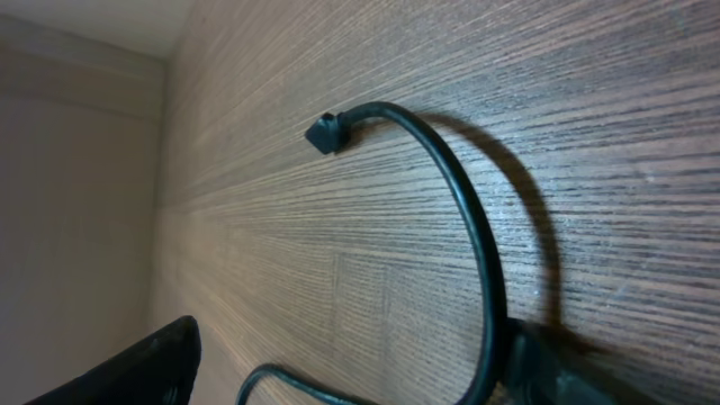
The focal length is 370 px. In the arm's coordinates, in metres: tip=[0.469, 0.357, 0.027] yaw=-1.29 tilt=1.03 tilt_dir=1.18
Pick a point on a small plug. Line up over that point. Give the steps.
Small plug: at (329, 136)
Going straight down, the gripper lands at: (448, 320)
Gap right in the image ≈ -0.058 m
Gap up in the image ≈ 0.074 m
Image right, in the arm's axes = (cos(yaw), sin(yaw)) = (cos(-1.29), sin(-1.29)) = (0.277, -0.961)
Image up, in the arm's axes = (-sin(yaw), cos(yaw)) = (0.961, 0.277)
Move = gap right · image right + gap up · image up = -0.058 · (0.277, -0.961) + 0.074 · (0.961, 0.277) = (0.055, 0.076) m
New position = tip + move = (0.469, 0.357) + (0.055, 0.076) = (0.524, 0.433) m
Length of the move = √(0.055² + 0.076²) = 0.094 m
Lined up before moving (within 0.02 m)? 0.094 ≥ 0.02, so no
